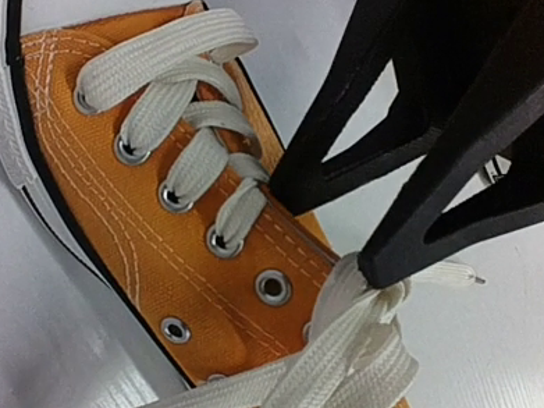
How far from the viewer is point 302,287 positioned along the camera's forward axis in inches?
4.75

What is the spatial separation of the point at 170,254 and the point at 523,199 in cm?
9.5

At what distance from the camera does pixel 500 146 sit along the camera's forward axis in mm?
94

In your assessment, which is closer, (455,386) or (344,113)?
(344,113)

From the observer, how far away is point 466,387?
253 millimetres

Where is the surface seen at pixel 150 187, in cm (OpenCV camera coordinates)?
(-3.1, -0.4, 11.9)

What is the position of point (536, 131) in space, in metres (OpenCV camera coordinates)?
(0.071, -0.019, 0.113)

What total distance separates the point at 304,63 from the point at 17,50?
14.6 centimetres

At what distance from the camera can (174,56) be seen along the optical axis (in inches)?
4.50

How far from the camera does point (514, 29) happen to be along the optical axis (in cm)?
9.6

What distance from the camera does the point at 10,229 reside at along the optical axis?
13.2 centimetres

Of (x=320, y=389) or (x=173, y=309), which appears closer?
(x=320, y=389)

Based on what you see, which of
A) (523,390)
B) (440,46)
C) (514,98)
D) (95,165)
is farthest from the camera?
(523,390)

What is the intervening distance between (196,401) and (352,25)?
0.112 metres

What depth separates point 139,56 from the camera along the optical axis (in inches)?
4.30

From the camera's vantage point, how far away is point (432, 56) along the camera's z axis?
138mm

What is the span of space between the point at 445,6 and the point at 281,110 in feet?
0.318

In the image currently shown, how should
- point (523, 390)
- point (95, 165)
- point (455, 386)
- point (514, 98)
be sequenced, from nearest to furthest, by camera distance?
point (514, 98)
point (95, 165)
point (455, 386)
point (523, 390)

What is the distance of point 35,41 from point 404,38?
103 mm

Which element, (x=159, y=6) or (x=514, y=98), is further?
(x=159, y=6)

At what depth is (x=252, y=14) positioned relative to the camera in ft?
0.697

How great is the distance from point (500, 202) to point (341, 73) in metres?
0.055

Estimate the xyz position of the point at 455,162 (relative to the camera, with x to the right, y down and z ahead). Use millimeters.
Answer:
(39, -9, 94)
